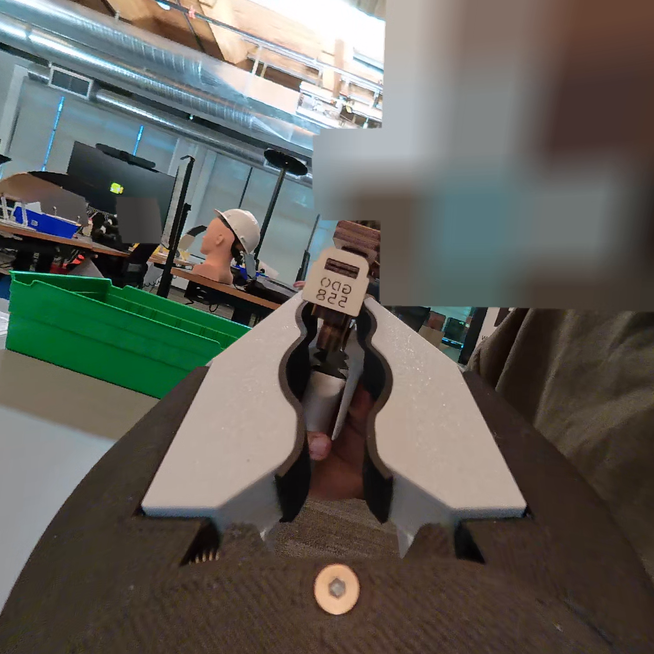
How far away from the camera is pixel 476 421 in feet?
0.259

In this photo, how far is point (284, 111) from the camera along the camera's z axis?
15.116 ft

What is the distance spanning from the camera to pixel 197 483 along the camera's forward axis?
68 millimetres

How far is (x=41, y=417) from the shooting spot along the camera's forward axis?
0.381m

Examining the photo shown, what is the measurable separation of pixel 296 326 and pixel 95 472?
60mm

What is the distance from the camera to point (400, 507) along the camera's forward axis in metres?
0.070

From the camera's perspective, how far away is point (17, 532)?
244 millimetres

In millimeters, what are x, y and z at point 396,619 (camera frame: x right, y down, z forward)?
(9, 37, 46)

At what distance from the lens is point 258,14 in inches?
149.15

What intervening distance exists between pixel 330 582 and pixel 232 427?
0.123 ft

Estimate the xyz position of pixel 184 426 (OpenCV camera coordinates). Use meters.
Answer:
(-0.030, 0.021, 0.080)

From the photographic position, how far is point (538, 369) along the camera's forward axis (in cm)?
29.8

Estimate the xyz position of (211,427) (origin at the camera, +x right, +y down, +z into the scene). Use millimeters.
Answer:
(-24, 21, 79)

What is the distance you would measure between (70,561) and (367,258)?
0.091 metres

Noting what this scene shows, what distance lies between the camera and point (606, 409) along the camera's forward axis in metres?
0.217
